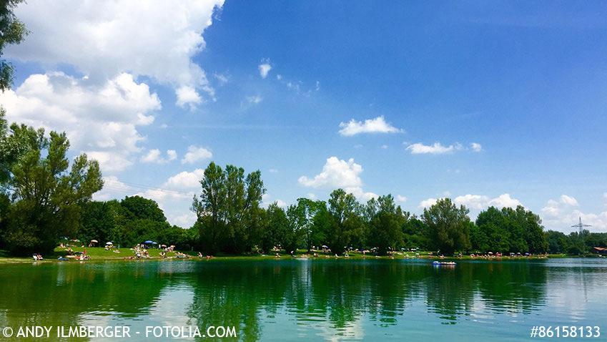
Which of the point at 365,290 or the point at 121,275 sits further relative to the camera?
the point at 121,275

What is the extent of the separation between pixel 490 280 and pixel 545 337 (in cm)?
3046

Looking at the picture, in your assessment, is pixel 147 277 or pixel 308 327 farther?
pixel 147 277

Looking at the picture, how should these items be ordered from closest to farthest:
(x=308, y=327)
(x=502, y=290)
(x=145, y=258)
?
(x=308, y=327), (x=502, y=290), (x=145, y=258)

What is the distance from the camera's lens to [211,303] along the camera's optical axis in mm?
25359

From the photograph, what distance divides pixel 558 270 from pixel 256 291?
64.6m

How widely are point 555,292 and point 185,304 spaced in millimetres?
32035

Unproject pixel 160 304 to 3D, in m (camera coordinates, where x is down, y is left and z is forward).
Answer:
(8.07, 8.66, 24.20)

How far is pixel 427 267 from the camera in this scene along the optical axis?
71500 millimetres

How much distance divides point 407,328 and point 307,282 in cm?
2163

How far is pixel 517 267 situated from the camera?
79.8m

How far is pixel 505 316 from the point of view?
908 inches

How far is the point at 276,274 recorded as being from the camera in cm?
5050

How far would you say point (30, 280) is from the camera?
3334 centimetres

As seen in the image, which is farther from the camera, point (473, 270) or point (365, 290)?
point (473, 270)

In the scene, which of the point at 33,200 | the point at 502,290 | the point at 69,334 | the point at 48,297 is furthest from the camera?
the point at 33,200

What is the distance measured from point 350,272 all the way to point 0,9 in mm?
46796

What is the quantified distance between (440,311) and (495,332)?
5.57 metres

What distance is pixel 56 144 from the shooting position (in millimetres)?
65125

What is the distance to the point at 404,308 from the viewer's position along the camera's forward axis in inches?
1003

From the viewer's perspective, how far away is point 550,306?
2741 cm

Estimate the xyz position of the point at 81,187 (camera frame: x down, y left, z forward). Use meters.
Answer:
(2.75, 36.32, 65.50)

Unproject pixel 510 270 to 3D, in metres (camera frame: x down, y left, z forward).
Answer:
(16.72, -34.76, 67.00)
